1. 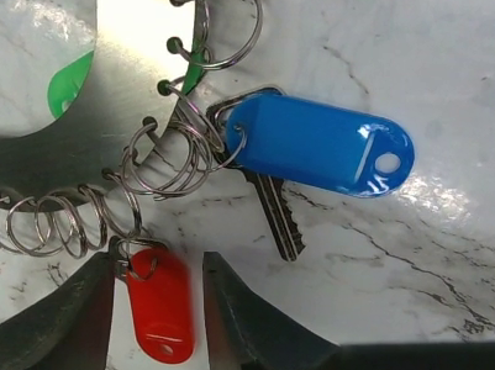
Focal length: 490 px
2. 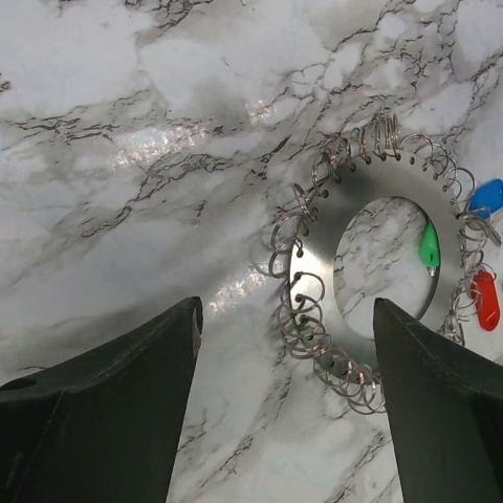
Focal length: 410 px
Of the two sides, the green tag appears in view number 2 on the right.
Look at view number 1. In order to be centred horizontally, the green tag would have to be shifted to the right.
